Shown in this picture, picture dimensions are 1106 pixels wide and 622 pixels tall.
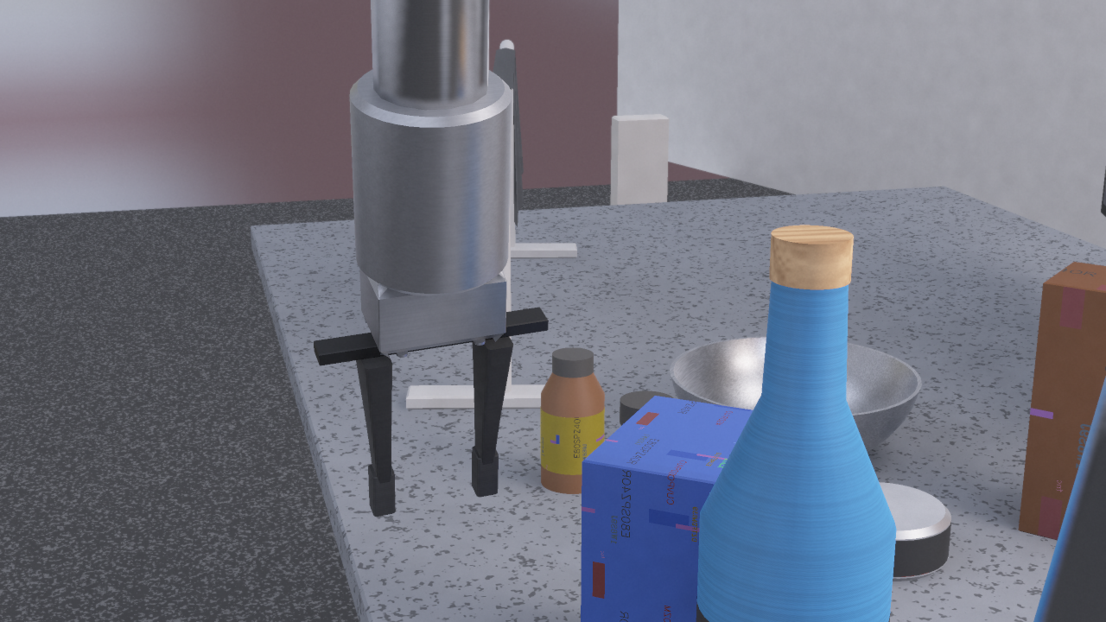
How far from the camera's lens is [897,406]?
41.54 inches

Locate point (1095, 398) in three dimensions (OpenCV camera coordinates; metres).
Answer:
(0.350, 0.057, 0.944)

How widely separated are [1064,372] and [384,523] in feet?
1.53

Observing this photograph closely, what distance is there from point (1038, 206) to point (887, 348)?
131.41 inches

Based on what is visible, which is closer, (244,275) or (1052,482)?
(1052,482)

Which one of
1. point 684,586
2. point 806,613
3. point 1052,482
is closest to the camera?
point 806,613

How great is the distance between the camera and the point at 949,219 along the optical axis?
6.239ft

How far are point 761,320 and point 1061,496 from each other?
52.7cm

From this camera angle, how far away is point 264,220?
196.32 inches

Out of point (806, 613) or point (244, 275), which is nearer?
point (806, 613)

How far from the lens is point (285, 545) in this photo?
256.6 centimetres

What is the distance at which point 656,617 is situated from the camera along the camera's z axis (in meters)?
0.65

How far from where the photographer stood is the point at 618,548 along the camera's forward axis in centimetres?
65.0

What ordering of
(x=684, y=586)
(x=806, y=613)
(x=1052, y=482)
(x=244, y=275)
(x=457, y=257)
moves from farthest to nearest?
(x=244, y=275), (x=1052, y=482), (x=684, y=586), (x=457, y=257), (x=806, y=613)

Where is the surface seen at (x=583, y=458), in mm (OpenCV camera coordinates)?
(22, 106, 1049)

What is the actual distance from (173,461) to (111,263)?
5.492ft

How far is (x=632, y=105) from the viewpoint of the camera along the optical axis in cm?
617.9

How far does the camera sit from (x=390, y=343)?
606 mm

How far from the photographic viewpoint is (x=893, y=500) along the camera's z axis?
96.0 cm

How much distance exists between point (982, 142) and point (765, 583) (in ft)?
14.21

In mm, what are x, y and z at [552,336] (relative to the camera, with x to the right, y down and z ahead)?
(0, 25, 1417)

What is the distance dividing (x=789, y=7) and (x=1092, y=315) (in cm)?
451.4

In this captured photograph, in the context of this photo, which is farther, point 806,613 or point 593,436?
point 593,436
